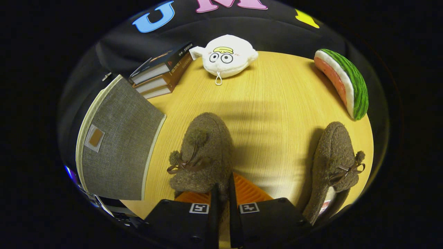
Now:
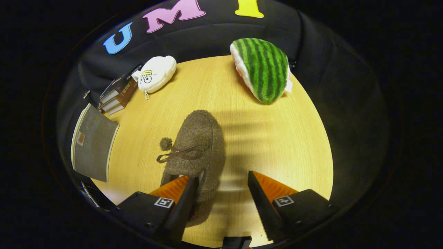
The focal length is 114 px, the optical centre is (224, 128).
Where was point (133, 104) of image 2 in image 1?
[187, 89]
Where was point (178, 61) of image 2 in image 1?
hidden
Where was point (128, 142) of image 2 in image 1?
hidden
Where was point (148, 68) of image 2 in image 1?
[224, 45]
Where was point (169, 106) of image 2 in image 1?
[269, 102]
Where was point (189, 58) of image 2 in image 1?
hidden
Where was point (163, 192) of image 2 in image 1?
on the gripper
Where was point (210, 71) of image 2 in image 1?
[294, 70]
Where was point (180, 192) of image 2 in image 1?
on the gripper
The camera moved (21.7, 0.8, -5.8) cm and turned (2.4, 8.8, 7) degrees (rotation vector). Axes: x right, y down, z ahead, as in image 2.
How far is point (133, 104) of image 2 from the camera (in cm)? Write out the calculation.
Match in image 1: (187, 89)
Lens distortion: too large to triangulate
Estimated depth ≈ 36.5 cm
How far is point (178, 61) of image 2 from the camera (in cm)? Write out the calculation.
Match in image 1: hidden, so can't triangulate
Estimated depth ≈ 57.4 cm
